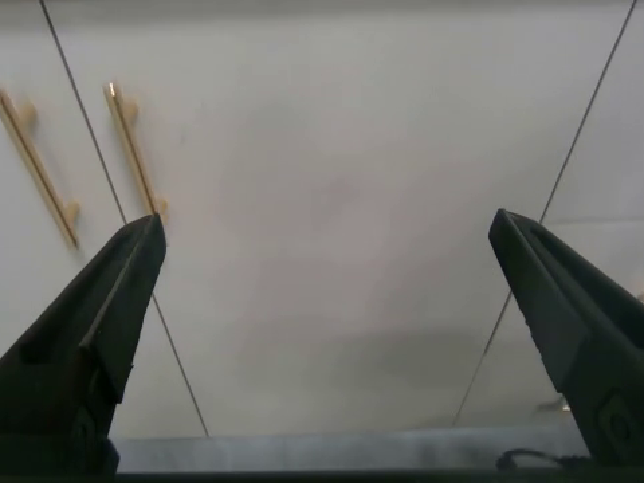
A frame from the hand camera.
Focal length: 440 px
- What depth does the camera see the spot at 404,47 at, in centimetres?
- 28.5 centimetres
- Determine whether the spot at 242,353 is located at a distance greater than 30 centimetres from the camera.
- yes
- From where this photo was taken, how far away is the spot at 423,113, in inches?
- 12.7 inches
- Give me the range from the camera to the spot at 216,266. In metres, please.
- 0.421 metres
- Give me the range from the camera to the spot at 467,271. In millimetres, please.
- 458 millimetres
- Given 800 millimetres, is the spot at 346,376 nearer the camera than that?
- yes
